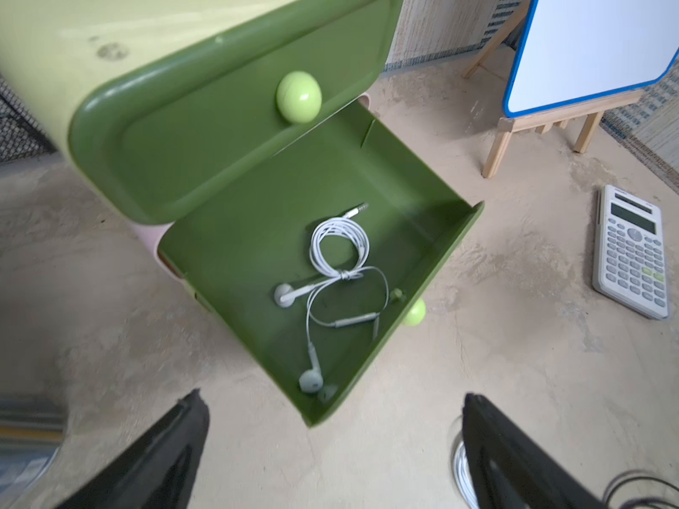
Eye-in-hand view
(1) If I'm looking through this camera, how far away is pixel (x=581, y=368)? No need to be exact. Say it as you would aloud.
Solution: thirty-one centimetres
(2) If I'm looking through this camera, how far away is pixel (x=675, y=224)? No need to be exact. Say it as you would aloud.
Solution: forty-one centimetres
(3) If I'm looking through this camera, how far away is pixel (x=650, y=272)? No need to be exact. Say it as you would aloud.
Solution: thirty-five centimetres
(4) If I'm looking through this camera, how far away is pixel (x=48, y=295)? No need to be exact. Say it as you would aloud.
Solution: twenty-seven centimetres
